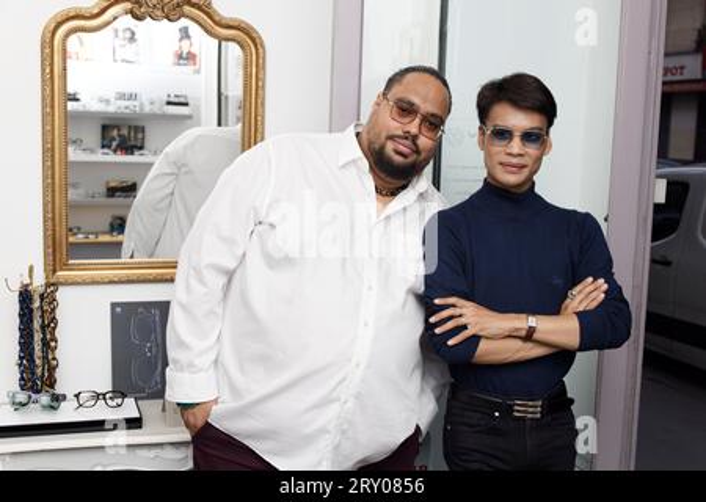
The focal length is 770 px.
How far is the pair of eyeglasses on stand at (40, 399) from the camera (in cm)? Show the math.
Edge pixels: (8, 399), (65, 400)
Real size ≈ 16.5 cm
Apparent size = sqrt((65 - 8)^2 + (400 - 399)^2) = 57 px
Depth = focal length * real size / apparent size = 770 * 16.5 / 57 = 222.9 cm
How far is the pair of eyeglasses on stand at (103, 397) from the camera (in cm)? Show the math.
Edge pixels: (74, 397), (127, 397)
Real size ≈ 16.2 cm
Apparent size = 127 - 74 = 53 px
Depth = focal length * real size / apparent size = 770 * 16.2 / 53 = 235.4 cm
